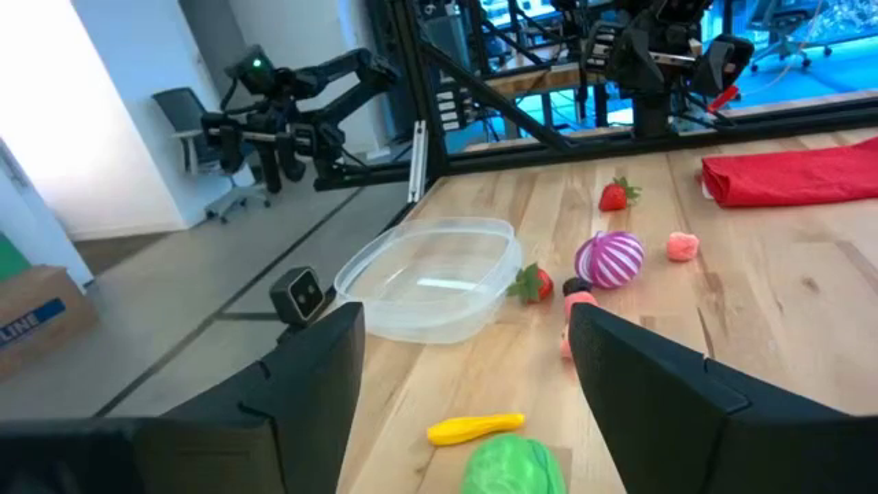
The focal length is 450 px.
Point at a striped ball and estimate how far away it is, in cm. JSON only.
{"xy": [611, 253], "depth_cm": 39.0}
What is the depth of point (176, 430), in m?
0.038
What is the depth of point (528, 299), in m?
0.422
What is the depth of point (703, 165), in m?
0.574
